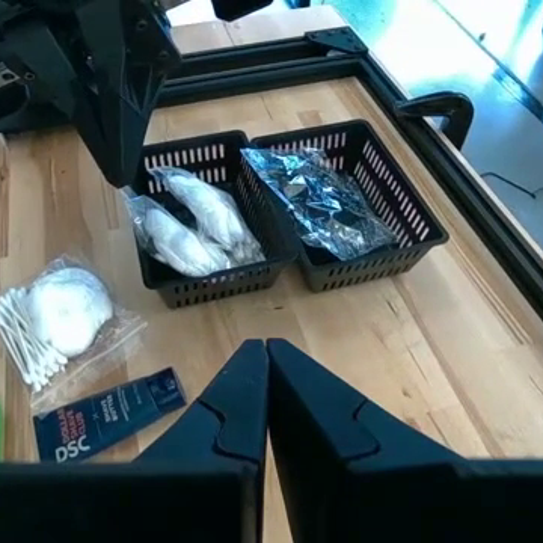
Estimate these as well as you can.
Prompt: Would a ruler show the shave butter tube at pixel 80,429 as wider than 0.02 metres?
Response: Yep

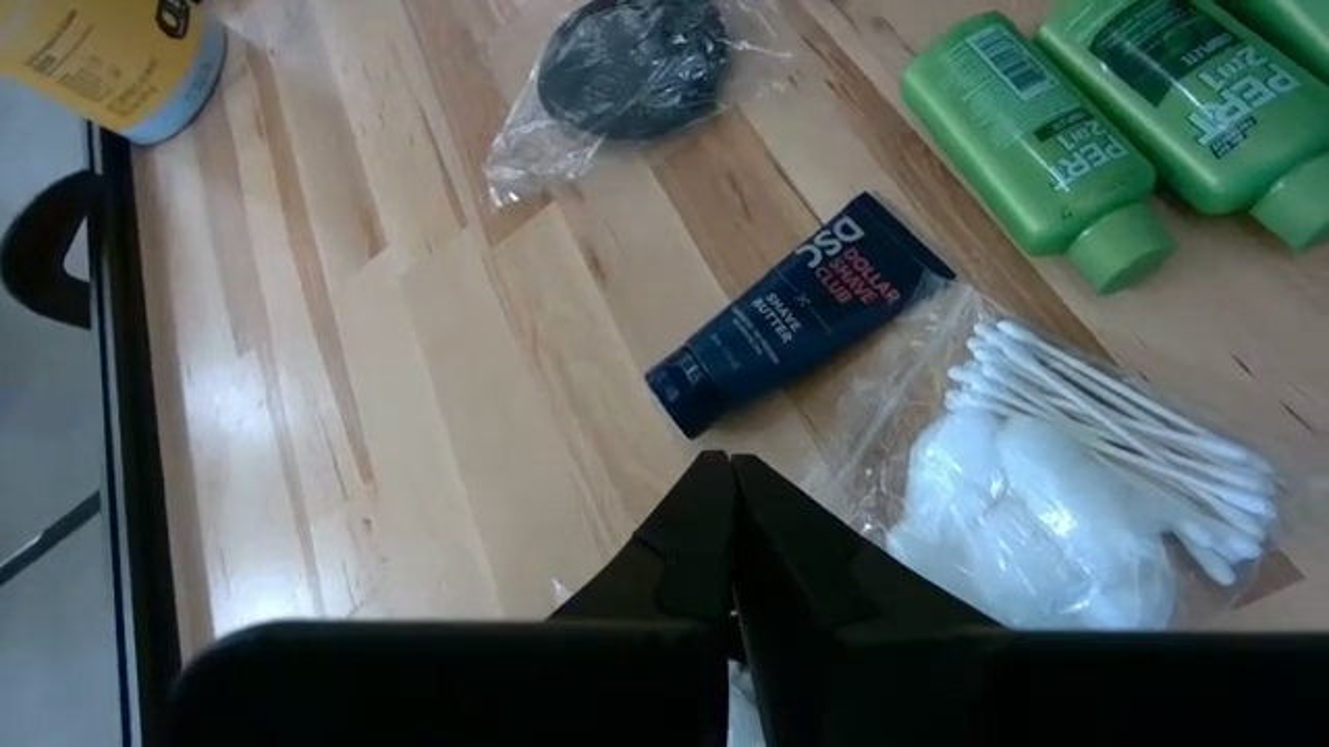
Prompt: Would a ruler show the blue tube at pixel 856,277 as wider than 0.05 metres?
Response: Nope

